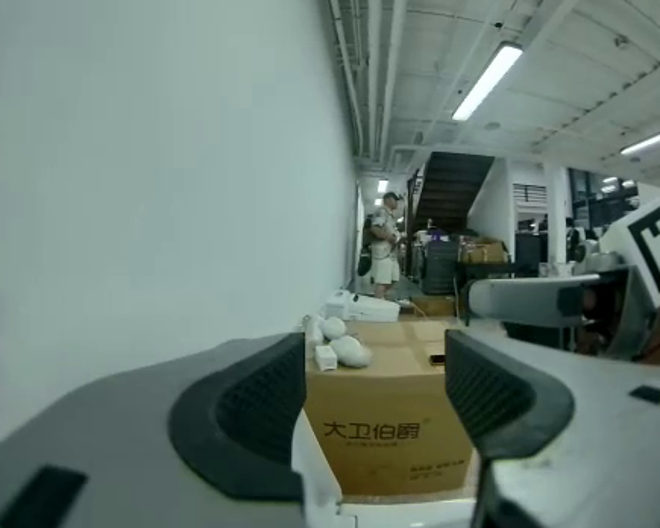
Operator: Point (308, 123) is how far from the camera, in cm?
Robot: It's 110.9 centimeters away.
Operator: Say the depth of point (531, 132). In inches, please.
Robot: Its depth is about 90.8 inches.
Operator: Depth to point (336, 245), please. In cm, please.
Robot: Roughly 240.7 centimeters.
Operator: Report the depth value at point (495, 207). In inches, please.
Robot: Approximately 131.2 inches.
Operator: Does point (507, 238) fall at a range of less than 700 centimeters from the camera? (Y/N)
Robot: Y
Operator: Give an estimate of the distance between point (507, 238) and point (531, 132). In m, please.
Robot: ~1.836 meters
